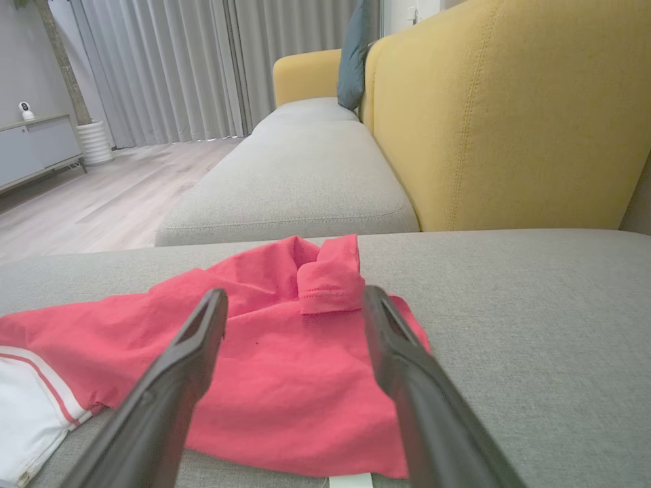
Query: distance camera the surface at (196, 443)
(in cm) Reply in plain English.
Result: The camera sees the surface at (196, 443) at a depth of 19.7cm.
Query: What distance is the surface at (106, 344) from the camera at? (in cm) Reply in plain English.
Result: In camera coordinates, the surface at (106, 344) has a depth of 23.6cm.
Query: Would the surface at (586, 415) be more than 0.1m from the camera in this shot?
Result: yes
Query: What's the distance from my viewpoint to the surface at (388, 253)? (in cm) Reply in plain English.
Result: The surface at (388, 253) has a depth from the camera of 42.5cm.
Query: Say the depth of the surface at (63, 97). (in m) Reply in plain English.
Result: The distance from the camera to the surface at (63, 97) is 3.021m.
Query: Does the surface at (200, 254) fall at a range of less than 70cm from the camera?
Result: yes
